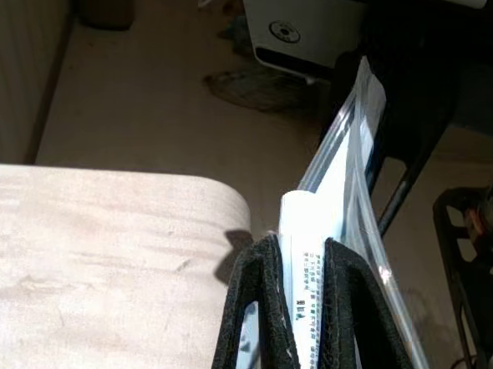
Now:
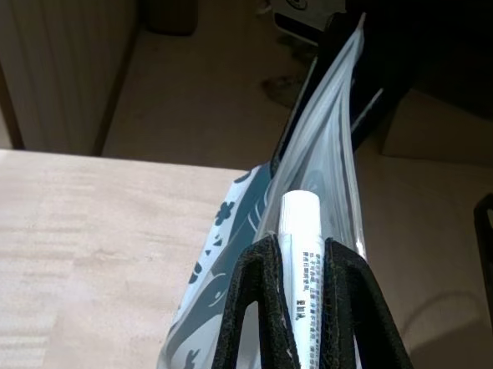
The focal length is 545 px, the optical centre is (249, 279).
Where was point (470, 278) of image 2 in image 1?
[422, 271]
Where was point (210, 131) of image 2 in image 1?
[152, 129]
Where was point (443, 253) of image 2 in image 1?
[394, 247]
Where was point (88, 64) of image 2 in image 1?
[17, 60]
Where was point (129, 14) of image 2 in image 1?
[60, 7]
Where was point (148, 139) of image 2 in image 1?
[86, 138]
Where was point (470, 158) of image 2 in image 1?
hidden
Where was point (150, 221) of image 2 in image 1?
[87, 239]
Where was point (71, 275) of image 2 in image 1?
out of view
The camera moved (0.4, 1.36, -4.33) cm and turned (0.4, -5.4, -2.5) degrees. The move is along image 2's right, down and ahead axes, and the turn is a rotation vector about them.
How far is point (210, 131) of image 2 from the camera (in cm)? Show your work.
Match in image 1: (152, 129)
Lens distortion: small
With the camera's turn undone = (152, 129) rotated by (-0.4, 5.4, 2.5) degrees = (211, 132)
Parallax in x = 211 - 210 = 1 px, too small to triangulate
Estimated depth ≈ 159.0 cm
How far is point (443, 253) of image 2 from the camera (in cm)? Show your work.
Match in image 1: (394, 247)
Lens distortion: small
With the camera's turn undone = (394, 247) rotated by (-0.4, 5.4, 2.5) degrees = (452, 258)
Parallax in x = 452 - 443 = 9 px, too small to triangulate
Estimated depth ≈ 137.8 cm
